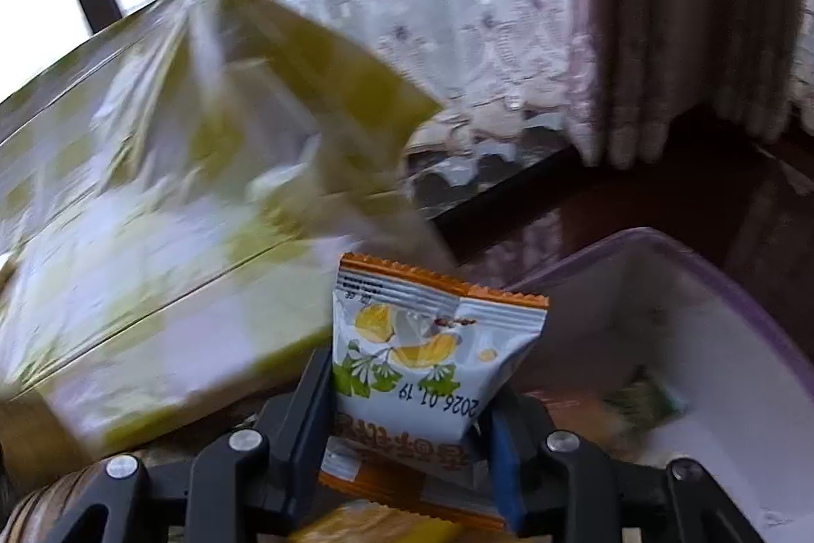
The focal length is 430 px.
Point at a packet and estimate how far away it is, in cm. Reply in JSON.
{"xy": [425, 347], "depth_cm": 10.2}
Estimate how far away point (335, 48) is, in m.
0.42
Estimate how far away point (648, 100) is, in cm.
85.7
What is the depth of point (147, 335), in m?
0.24
